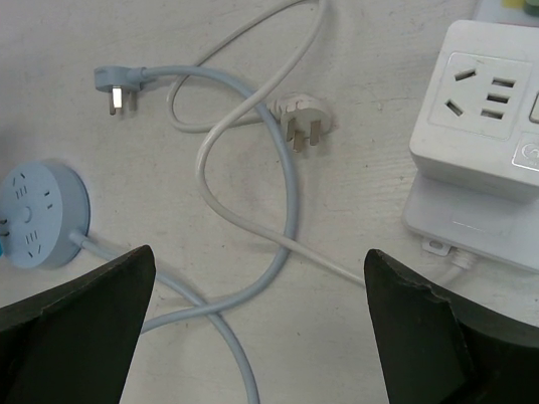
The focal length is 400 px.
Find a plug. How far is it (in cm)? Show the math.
Position in the image: (305, 116)
Opposite edges: (283, 129), (327, 105)
Apparent size = sqrt((327 - 283)**2 + (129 - 105)**2) = 50 px
Actual size ~ 3.3 cm
Depth = focal length * actual size / apparent size = 400 * 3.3 / 50 = 26.4 cm
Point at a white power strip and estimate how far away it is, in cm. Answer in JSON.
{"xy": [501, 211], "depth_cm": 19.9}
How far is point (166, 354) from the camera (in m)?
0.323
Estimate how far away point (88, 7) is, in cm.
38.3
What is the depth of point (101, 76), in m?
0.323
